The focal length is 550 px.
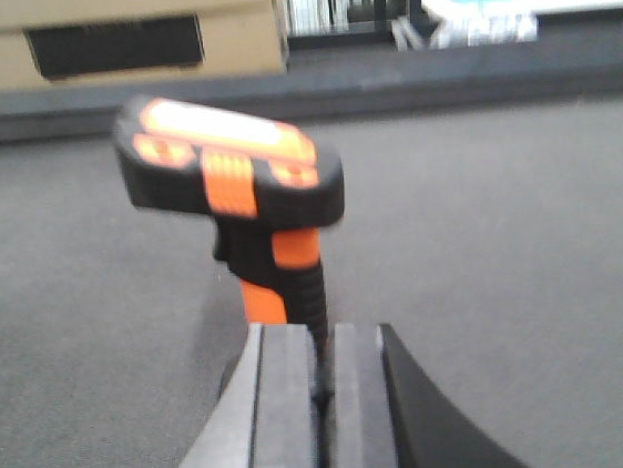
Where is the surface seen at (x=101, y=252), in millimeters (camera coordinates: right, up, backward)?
(-200, -17, -527)

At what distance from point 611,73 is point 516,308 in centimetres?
54.9

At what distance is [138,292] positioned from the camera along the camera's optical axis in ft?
1.509

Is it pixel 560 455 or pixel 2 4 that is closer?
pixel 560 455

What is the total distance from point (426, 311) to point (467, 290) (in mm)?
42

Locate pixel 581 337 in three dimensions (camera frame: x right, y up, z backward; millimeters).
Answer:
(178, -68, -362)

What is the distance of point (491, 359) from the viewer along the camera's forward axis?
353 mm

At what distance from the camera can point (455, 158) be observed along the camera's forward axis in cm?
64.9

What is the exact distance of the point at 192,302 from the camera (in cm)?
44.0

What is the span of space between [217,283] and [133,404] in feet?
0.435

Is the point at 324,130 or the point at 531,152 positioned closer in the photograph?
the point at 531,152

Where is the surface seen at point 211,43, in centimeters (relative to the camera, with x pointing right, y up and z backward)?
(-14.9, 28.4, -80.7)

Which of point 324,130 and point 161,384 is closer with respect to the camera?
point 161,384

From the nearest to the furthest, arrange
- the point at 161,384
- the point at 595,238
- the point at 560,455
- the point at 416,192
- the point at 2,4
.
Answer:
the point at 560,455, the point at 161,384, the point at 595,238, the point at 416,192, the point at 2,4

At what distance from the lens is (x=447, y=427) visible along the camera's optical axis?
0.269ft

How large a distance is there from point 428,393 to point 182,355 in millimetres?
319

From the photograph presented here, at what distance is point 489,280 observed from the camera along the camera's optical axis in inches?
16.87

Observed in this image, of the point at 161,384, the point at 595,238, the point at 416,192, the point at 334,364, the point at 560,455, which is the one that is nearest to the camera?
the point at 334,364

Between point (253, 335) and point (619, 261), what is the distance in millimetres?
413

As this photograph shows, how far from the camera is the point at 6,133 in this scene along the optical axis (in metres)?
0.830

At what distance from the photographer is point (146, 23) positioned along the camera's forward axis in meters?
0.788

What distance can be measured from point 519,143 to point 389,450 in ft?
2.139

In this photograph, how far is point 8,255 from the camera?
1.774ft
